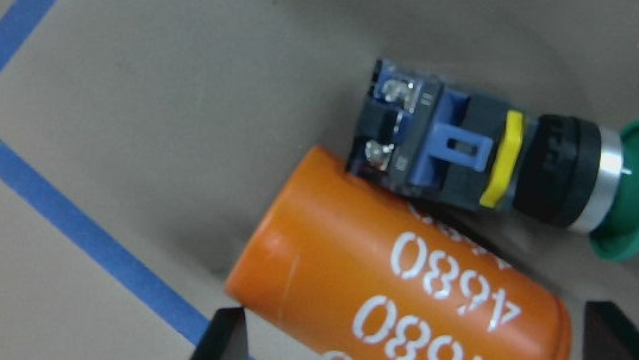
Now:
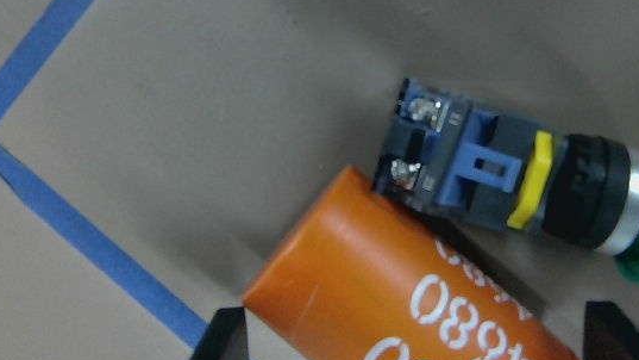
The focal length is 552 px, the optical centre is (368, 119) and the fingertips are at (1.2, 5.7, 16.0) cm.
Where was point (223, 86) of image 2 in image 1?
[202, 65]
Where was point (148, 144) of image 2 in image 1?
[128, 124]
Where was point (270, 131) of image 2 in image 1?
[250, 111]
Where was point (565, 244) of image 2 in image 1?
[538, 224]
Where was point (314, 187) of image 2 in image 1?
[291, 166]
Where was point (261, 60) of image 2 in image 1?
[240, 39]
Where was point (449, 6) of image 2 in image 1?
out of view
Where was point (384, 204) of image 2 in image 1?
[360, 184]
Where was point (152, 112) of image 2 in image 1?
[132, 91]
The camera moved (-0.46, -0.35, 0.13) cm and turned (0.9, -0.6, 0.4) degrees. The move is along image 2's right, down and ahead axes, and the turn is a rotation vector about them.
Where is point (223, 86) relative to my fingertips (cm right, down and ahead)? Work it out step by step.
In image 1: (202, 65)
Lens distortion: small, but the shift is too small to rely on once the turn is undone
Estimated depth: about 16.9 cm
Right of the camera = (x - centre x) * depth / focal length = (223 - 368) * 16.9 / 552 = -4.4 cm
Down from the camera = (y - centre y) * depth / focal length = (86 - 119) * 16.9 / 552 = -1.0 cm
From the fingertips = (right, down, depth) - fingertips = (-4.4, -1.0, 16.9) - (1.2, 5.7, 16.0) = (-5.6, -6.7, 0.9) cm
Would the fingertips close on that exact spot? no
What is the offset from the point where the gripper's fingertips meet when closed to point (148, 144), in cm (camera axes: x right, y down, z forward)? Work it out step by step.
In image 1: (128, 124)
Lens distortion: small
Corrected for the turn = (128, 124) rotated by (-0.9, 0.6, -0.4) degrees = (135, 134)
Disparity in x = 135 - 148 = -13 px
Pixels from centre = 135 - 368 = -233 px
Depth = (focal length * move right - pixels from centre * move ahead) / disparity = (552 * (-0.46) - (-233) * 0.13) / (-13) = (-253.92 - (-30.29)) / (-13) = -223.63 / (-13) = 17.2 cm
Right of the camera = (x - centre x) * depth / focal length = (148 - 368) * 17.2 / 552 = -6.9 cm
Down from the camera = (y - centre y) * depth / focal length = (144 - 119) * 17.2 / 552 = 0.8 cm
From the fingertips = (right, down, depth) - fingertips = (-6.9, 0.8, 17.2) - (1.2, 5.7, 16.0) = (-8.1, -4.9, 1.2) cm
Would the fingertips close on that exact spot? no
